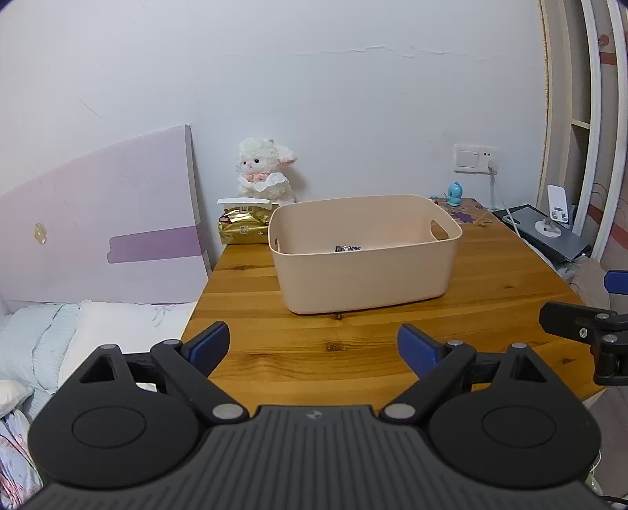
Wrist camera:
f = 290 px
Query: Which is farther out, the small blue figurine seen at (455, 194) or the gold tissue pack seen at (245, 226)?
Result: The small blue figurine
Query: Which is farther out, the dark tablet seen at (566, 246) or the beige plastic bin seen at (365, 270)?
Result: The dark tablet
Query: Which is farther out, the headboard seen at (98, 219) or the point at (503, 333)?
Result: The headboard seen at (98, 219)
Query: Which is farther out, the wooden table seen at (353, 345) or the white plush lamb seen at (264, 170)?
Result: The white plush lamb
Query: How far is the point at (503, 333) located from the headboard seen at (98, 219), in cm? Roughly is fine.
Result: 111 cm
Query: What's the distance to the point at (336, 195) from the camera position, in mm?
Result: 864 mm
